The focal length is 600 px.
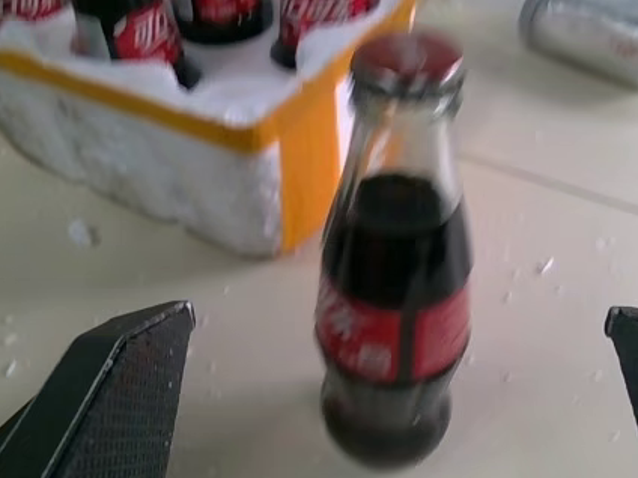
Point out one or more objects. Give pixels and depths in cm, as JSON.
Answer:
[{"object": "lone bottle", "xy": [397, 256], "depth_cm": 16.7}]

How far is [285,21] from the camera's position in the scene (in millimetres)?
336

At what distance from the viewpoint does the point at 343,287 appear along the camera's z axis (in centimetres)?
17.7

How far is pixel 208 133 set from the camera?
0.870 ft

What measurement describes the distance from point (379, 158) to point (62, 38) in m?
0.241

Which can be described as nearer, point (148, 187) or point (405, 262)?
point (405, 262)

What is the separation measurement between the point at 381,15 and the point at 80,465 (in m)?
0.307

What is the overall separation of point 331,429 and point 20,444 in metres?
0.198

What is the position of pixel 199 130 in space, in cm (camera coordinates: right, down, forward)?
(-5.3, -4.8, 26.7)

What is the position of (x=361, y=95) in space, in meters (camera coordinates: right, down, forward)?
(0.011, -0.035, 0.150)

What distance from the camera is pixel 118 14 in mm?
313

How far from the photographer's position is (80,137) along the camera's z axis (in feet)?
1.073

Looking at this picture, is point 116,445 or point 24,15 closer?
point 116,445

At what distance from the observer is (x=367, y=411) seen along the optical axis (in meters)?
0.216

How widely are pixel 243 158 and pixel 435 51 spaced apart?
13.7 cm

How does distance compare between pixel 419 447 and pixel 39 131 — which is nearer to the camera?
pixel 419 447

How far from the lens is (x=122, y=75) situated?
0.926 feet

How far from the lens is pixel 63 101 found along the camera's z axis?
12.21 inches
